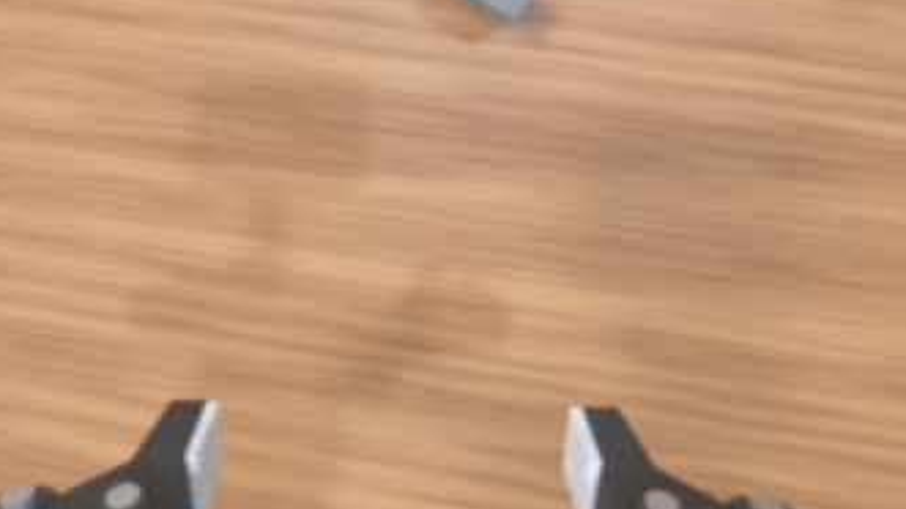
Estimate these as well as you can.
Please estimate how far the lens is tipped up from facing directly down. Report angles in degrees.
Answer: 18°
